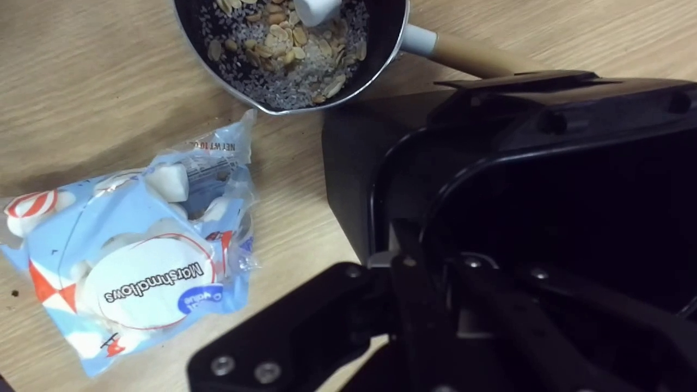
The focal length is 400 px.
(1) What is the distance between the camera and the surface at 484,54?
Solution: around 340 mm
(2) Compute the depth of the marshmallow bag at 147,262 in camera coordinates.
Solution: around 275 mm
(3) Can you tell how far the surface at 192,276 is from the camera?
Solution: around 277 mm
